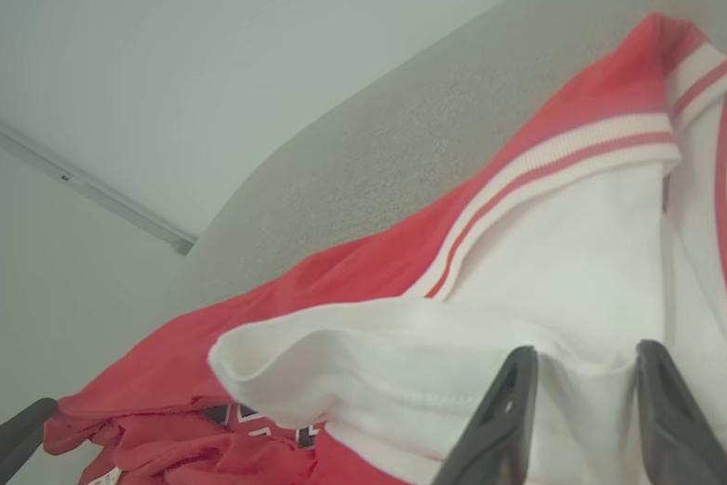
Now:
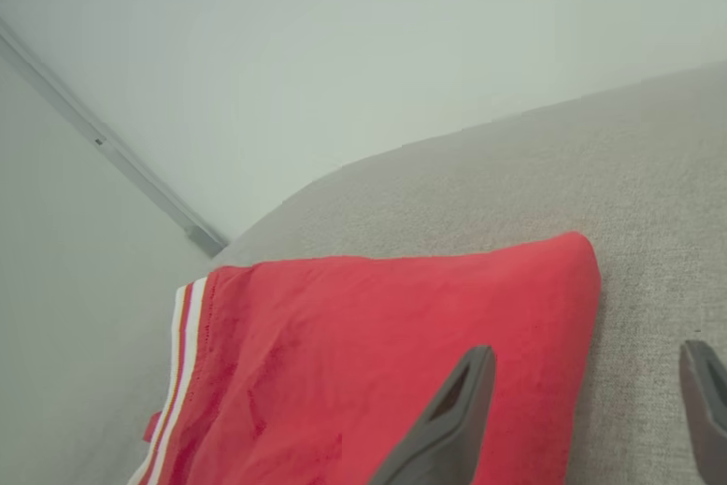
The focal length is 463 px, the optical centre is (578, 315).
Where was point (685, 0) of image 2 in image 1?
out of view
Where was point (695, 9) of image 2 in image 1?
out of view
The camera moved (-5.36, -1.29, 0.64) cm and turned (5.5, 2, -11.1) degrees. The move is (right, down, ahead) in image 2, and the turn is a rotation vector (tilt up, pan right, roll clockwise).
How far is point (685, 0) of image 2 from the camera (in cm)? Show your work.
In image 1: out of view, so can't triangulate
Depth by eye ≈ 49.1 cm
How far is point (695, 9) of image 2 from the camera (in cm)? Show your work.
In image 1: out of view, so can't triangulate
Depth by eye ≈ 49.4 cm
